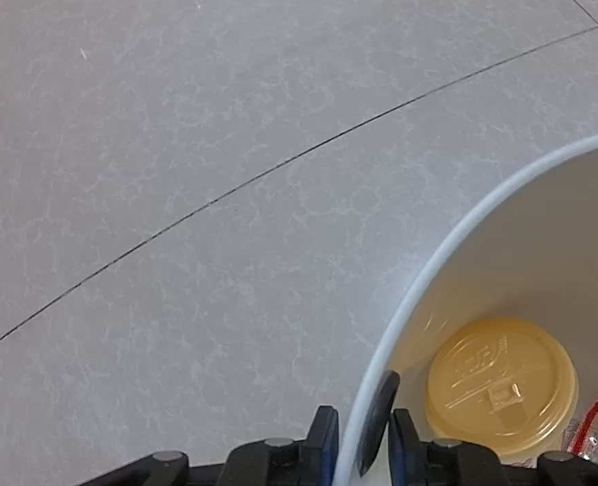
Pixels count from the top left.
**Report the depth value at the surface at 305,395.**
Approximately 35 cm.

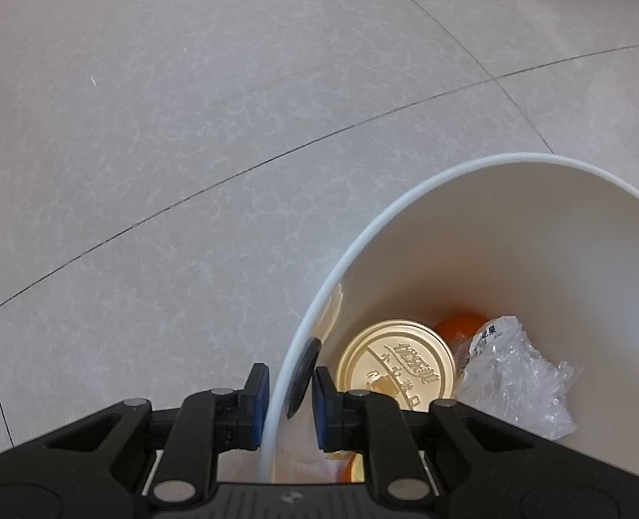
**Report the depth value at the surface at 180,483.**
Approximately 6 cm.

